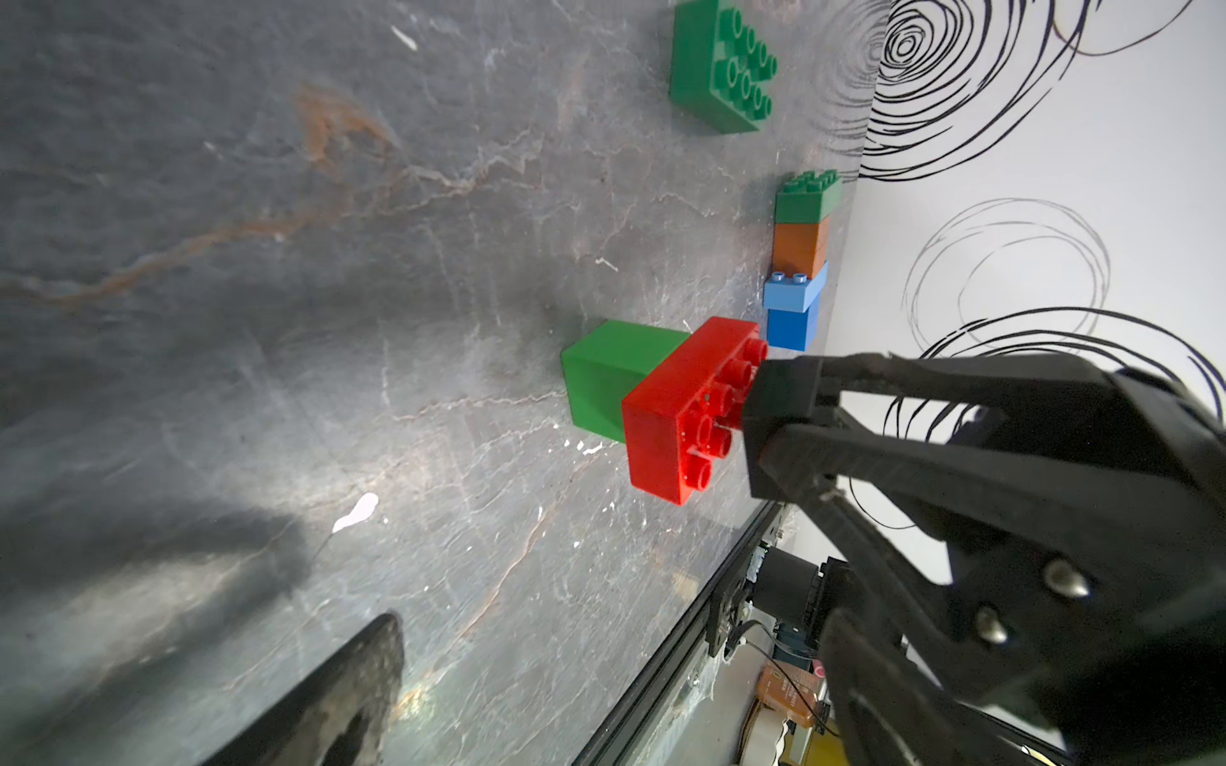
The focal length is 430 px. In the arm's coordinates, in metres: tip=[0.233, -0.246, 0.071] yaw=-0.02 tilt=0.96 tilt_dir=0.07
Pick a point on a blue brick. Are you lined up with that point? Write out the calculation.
Blue brick: at (789, 293)
Where the gripper would land, going straight down: (437, 518)
Error right in the picture: about 0.290 m
Error up in the picture: about 0.019 m
Picture right, in the arm's axes = (cos(yaw), sin(yaw)) = (cos(-0.02), sin(-0.02)) = (1.000, -0.020)
Picture up, in the arm's axes = (-sin(yaw), cos(yaw)) = (0.020, 1.000)
Move = error right * picture right + error up * picture up = 0.290 * (1.000, -0.020) + 0.019 * (0.020, 1.000) = (0.290, 0.013) m
Goal = tip + move = (0.233, -0.246) + (0.290, 0.013) = (0.523, -0.233) m
Length of the move = sqrt(0.290^2 + 0.013^2) = 0.290 m
Lined up (within 0.02 m)? 0.290 >= 0.02, so no
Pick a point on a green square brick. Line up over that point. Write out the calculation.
Green square brick: at (811, 195)
Where the gripper would land, going straight down: (437, 518)
Error right in the picture: about 0.295 m
Error up in the picture: about 0.084 m
Picture right, in the arm's axes = (cos(yaw), sin(yaw)) = (cos(-0.02), sin(-0.02)) = (1.000, -0.020)
Picture up, in the arm's axes = (-sin(yaw), cos(yaw)) = (0.020, 1.000)
Move = error right * picture right + error up * picture up = 0.295 * (1.000, -0.020) + 0.084 * (0.020, 1.000) = (0.297, 0.078) m
Goal = tip + move = (0.233, -0.246) + (0.297, 0.078) = (0.530, -0.168) m
Length of the move = sqrt(0.297^2 + 0.078^2) = 0.307 m
Lined up before moving (within 0.02 m)? 0.307 >= 0.02, so no
